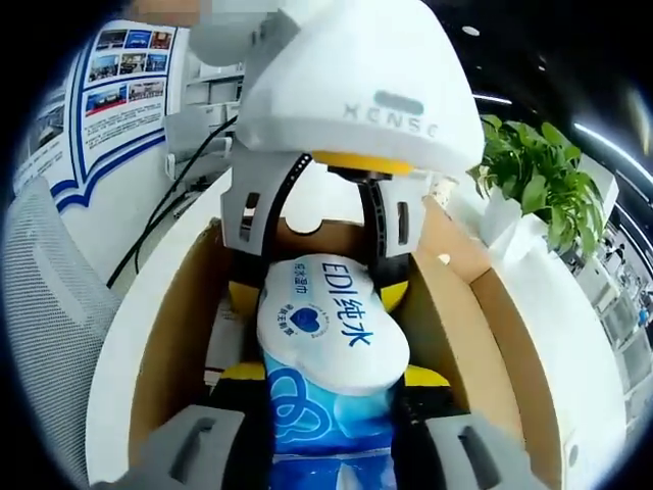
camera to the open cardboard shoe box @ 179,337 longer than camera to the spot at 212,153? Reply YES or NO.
NO.
